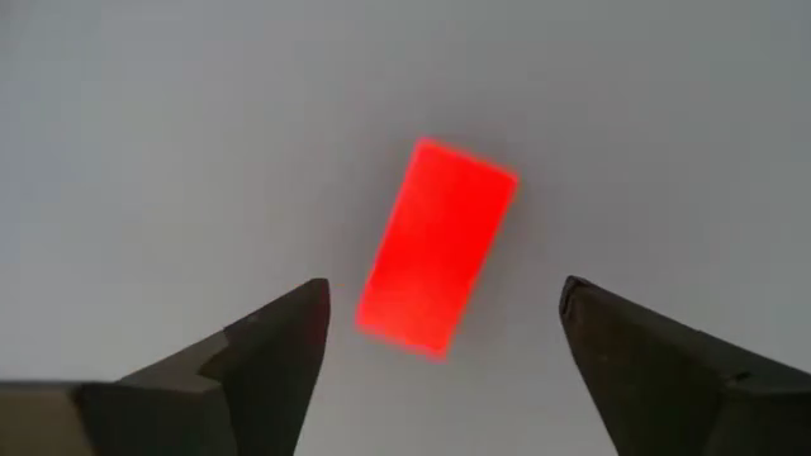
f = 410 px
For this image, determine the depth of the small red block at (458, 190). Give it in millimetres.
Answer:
Approx. 111 millimetres.
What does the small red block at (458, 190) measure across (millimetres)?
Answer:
Approx. 28 millimetres.
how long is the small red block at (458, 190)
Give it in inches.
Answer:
Approx. 2.3 inches.
